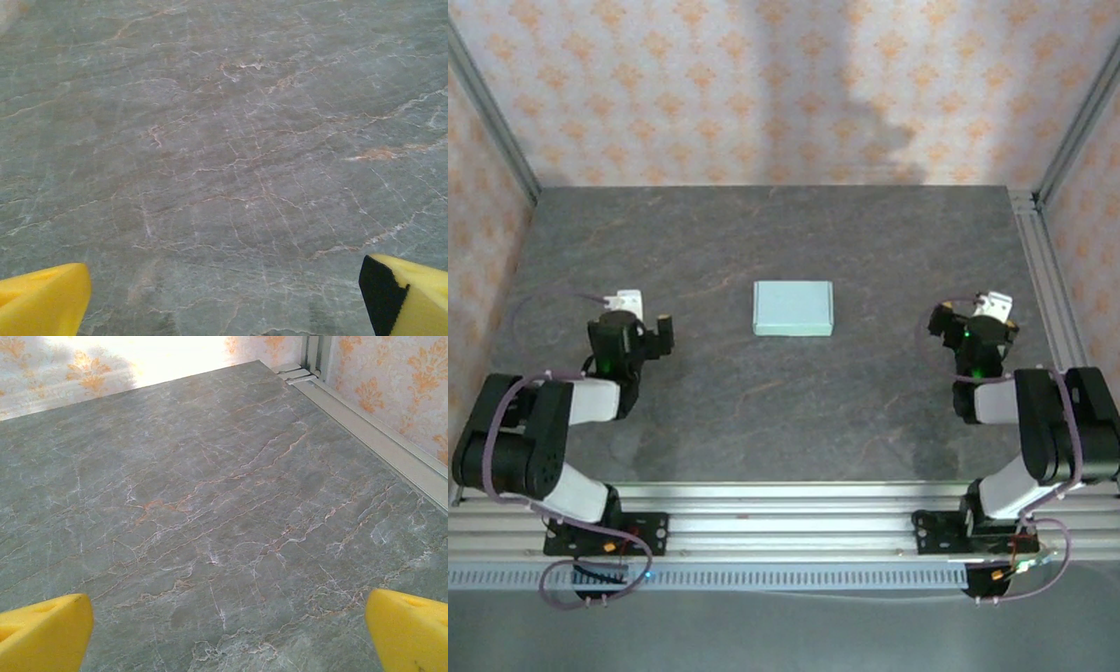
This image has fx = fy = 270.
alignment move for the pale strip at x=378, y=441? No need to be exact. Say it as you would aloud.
Sixteen centimetres right and zero centimetres up.
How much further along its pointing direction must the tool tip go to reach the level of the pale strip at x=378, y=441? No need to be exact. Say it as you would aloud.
Twenty-two centimetres.
